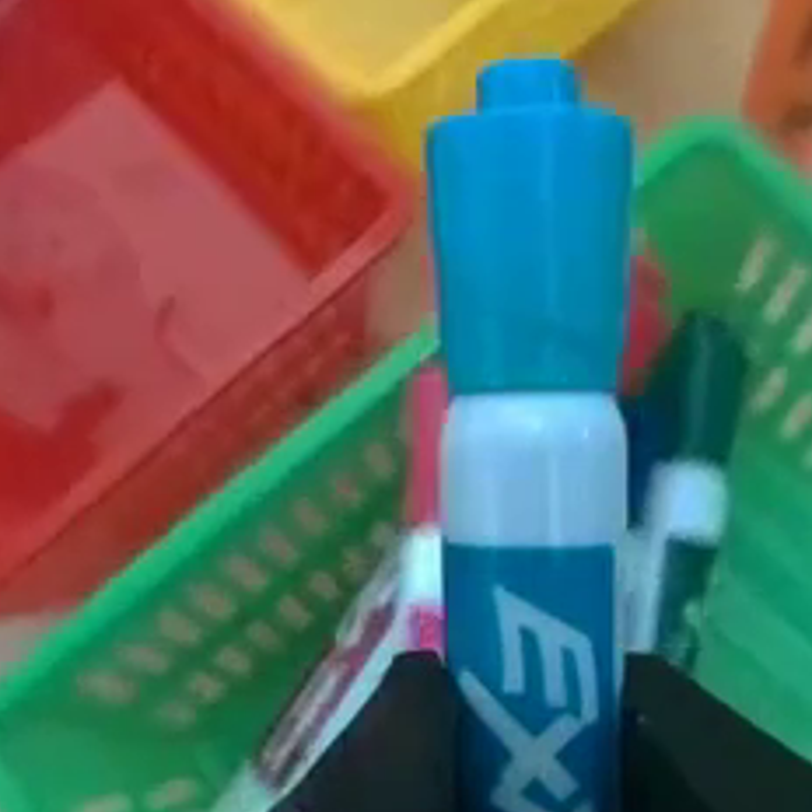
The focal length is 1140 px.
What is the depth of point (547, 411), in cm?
9.1
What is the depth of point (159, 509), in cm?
20.5
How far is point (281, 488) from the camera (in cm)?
17.1
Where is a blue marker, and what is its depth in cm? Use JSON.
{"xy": [526, 159], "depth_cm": 8.9}
